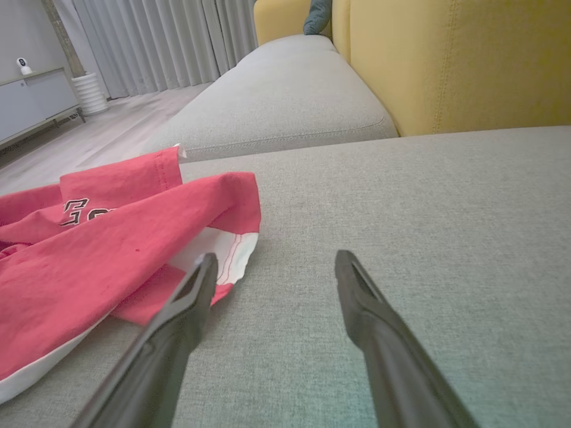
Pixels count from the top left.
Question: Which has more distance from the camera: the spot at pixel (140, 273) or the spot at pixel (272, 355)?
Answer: the spot at pixel (140, 273)

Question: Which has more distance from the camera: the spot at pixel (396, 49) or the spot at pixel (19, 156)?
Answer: the spot at pixel (19, 156)

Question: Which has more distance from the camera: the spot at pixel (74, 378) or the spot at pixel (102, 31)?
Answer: the spot at pixel (102, 31)

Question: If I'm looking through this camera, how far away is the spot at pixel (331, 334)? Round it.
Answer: 15 cm

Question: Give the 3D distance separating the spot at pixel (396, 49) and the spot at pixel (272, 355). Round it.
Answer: 66 cm

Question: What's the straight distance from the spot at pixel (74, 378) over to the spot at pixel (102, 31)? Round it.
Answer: 436 cm

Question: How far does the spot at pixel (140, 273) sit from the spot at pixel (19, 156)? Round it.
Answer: 278 cm

